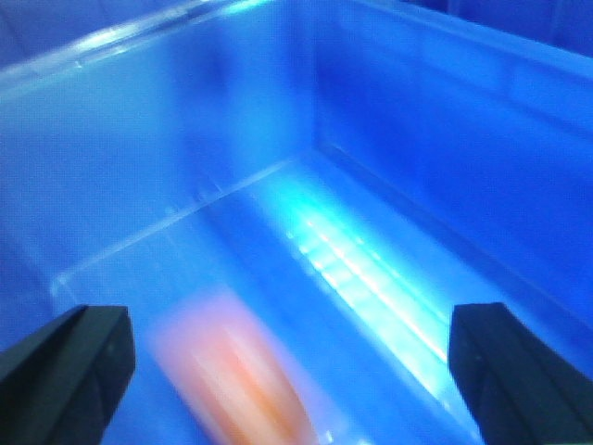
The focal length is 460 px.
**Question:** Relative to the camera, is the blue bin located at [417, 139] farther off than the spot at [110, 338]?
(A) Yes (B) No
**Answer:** A

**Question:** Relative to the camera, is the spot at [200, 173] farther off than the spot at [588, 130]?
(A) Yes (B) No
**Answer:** A

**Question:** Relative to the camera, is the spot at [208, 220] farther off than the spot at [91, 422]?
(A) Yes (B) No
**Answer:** A

